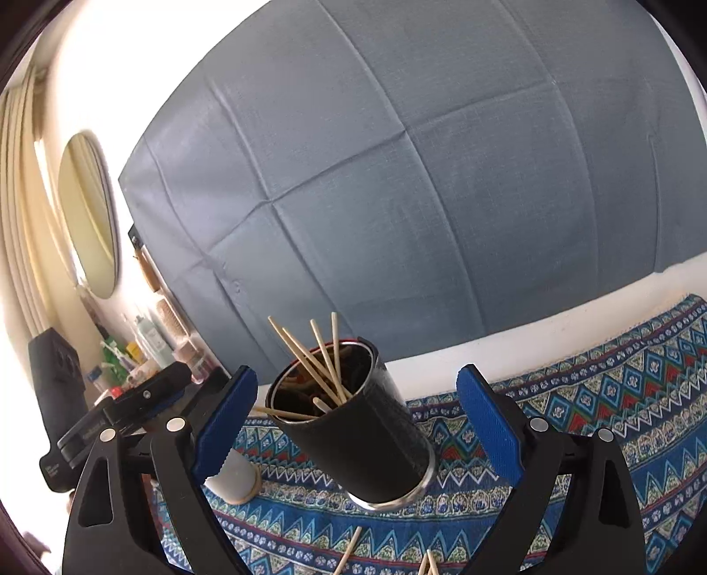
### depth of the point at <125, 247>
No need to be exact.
~21 inches

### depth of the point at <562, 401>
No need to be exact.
~9 inches

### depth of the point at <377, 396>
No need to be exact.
~7 inches

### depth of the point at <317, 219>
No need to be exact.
~14 inches

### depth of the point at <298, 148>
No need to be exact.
~12 inches

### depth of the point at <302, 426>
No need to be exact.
~7 inches

